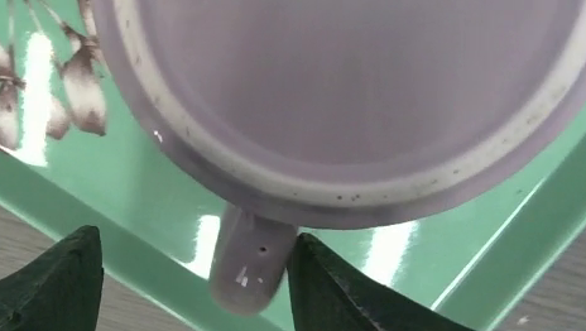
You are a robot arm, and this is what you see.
the point at (x=403, y=187) depth estimate: 116 millimetres.
measured depth of the point at (x=89, y=246): 126 millimetres.
less depth (the point at (x=19, y=324) vs the point at (x=486, y=49)): The point at (x=19, y=324).
camera range to the point at (x=0, y=274): 208 millimetres.
true distance the point at (x=241, y=159) to the point at (x=315, y=56): 26 millimetres.
depth at the point at (x=315, y=56): 112 millimetres.
